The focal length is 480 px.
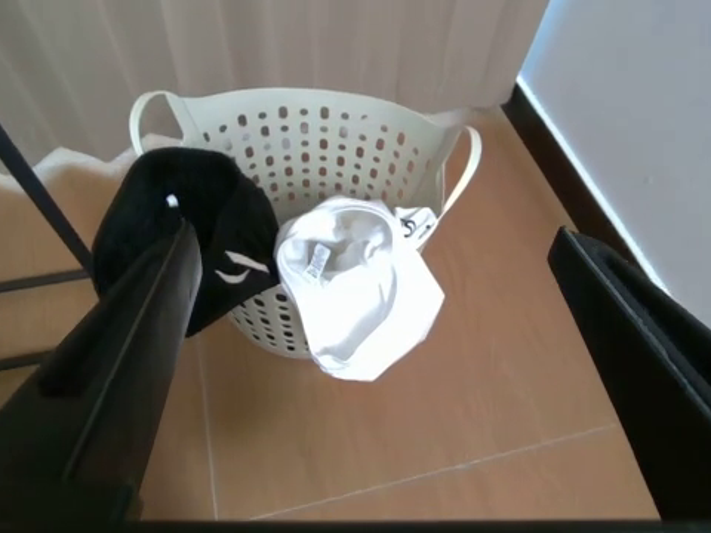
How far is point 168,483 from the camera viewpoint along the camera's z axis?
74.3 cm

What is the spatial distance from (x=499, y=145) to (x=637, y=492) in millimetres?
803

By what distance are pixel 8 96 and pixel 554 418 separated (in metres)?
1.190

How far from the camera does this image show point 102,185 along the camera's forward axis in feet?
3.505

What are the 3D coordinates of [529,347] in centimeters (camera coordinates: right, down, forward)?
(33.1, 15.3, 92.4)

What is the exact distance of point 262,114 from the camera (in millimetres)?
805

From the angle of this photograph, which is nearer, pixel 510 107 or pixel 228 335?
pixel 228 335

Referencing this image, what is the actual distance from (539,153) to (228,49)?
2.482 ft

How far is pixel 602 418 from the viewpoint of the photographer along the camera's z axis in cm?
85.8

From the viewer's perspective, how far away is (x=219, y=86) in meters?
1.019

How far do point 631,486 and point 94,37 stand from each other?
3.977ft

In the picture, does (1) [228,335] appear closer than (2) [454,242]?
Yes

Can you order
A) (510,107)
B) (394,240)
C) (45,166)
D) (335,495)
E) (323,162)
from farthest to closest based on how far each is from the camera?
(510,107)
(45,166)
(323,162)
(335,495)
(394,240)

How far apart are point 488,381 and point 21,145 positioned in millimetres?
1057

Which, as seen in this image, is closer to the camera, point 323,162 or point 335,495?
point 335,495

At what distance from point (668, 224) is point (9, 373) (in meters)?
1.194

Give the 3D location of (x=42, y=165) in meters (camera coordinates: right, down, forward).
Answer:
(-0.702, -0.228, 1.055)

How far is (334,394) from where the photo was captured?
33.17 inches

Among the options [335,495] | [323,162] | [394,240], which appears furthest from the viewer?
[323,162]

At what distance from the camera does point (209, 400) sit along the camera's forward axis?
818 mm

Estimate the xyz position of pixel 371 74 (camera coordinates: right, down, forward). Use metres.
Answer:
(0.035, -0.430, 1.083)

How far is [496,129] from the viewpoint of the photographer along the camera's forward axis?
49.78 inches

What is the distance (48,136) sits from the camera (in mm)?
1020
